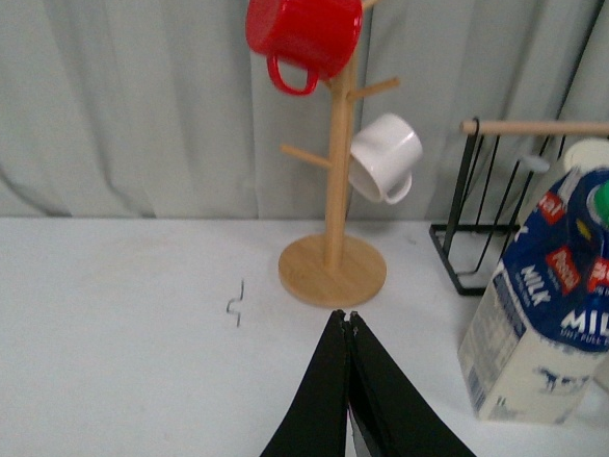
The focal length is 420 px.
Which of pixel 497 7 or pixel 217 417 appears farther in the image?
pixel 497 7

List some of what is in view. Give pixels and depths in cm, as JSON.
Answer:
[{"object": "tabletop", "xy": [103, 325], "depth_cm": 41.6}, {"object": "wooden mug tree", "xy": [333, 268], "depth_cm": 46.9}, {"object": "milk", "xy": [548, 314], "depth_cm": 26.4}]

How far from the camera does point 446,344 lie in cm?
40.4

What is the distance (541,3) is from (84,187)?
560 millimetres

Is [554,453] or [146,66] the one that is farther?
[146,66]

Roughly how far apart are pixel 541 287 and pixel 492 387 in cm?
9.0

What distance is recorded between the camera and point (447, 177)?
0.531 m

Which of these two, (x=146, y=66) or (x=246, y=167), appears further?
(x=246, y=167)

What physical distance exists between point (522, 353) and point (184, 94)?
39.8cm

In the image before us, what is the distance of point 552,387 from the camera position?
288 mm

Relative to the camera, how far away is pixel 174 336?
1.332ft

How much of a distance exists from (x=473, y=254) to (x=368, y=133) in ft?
0.717

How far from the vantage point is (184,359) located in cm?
38.3

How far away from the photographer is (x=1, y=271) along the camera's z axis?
48.6 centimetres

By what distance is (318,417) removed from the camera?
6.6cm

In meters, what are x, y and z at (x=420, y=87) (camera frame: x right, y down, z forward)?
(0.125, -0.151, 0.448)

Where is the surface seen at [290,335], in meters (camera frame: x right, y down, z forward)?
(-0.014, 0.105, 0.409)

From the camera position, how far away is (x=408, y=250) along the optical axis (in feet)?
1.738
